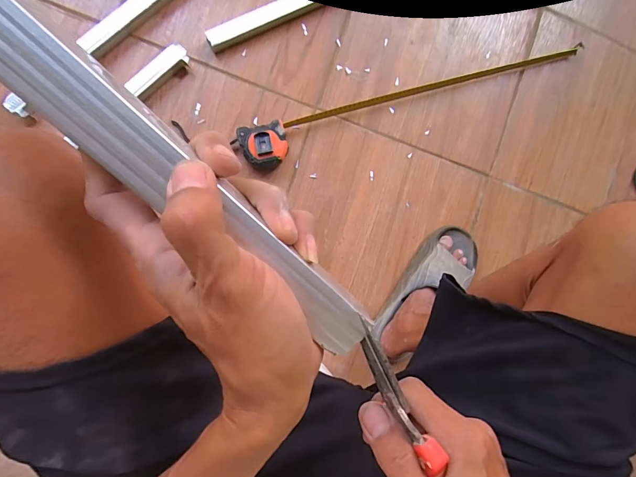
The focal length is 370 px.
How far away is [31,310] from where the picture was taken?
0.199 m

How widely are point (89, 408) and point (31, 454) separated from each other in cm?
4.3

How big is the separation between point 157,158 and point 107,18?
0.688 m

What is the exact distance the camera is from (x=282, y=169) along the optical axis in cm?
73.1

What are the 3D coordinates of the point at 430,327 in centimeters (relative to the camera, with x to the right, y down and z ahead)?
(15.5, 12.2, 49.4)

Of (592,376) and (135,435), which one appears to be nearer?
(135,435)

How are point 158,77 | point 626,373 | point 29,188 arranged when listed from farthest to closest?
point 158,77 → point 626,373 → point 29,188

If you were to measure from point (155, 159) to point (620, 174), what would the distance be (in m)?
1.018

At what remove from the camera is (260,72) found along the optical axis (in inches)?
28.48

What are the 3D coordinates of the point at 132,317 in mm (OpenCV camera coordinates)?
(-119, 51, 241)

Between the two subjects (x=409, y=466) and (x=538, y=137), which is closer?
(x=409, y=466)

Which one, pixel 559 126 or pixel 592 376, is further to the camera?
pixel 559 126

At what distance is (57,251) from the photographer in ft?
0.654

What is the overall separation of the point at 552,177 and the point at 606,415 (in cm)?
66.1

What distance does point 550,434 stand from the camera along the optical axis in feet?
0.974

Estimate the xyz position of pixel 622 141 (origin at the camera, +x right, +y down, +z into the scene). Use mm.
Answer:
(701, -223, 818)

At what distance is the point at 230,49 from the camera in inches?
27.99

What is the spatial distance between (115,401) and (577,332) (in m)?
0.343

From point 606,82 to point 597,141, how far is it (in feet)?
0.440

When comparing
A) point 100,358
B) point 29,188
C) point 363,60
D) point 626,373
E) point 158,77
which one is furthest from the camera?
point 363,60

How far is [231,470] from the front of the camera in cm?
19.9

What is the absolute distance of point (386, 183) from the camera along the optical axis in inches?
29.70

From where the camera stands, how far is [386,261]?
76.0cm
